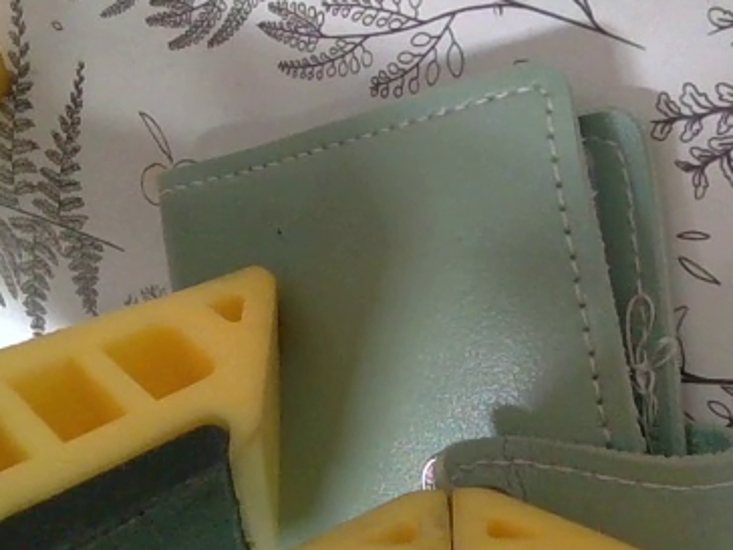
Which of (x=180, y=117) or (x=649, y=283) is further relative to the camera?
(x=180, y=117)

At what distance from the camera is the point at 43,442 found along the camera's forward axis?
0.079m

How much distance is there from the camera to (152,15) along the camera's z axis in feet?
0.471

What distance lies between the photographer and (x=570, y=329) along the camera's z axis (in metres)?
0.095

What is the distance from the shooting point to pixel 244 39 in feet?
0.434

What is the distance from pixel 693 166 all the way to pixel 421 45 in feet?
0.142

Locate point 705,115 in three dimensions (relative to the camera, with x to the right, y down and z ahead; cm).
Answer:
(4.2, -2.0, 9.3)

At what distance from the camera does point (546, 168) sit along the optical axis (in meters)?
0.095

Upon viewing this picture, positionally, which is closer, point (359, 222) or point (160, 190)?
point (359, 222)

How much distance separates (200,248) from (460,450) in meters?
0.053

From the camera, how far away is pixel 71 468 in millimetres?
77

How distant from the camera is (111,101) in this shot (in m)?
0.152

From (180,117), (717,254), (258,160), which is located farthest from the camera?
(180,117)

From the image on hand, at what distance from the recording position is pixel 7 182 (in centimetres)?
17.3

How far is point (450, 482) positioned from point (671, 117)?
0.055 meters

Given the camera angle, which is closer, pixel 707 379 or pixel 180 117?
pixel 707 379

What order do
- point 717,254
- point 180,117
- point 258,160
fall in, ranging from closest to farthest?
point 717,254 → point 258,160 → point 180,117

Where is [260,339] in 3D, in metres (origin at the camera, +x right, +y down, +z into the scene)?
(-0.013, 0.008, 0.102)

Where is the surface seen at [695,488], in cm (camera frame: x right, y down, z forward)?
(3.8, 2.5, 8.9)

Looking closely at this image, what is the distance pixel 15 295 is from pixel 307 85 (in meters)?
0.090

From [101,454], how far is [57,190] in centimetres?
9.9

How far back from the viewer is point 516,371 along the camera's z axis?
10.0cm
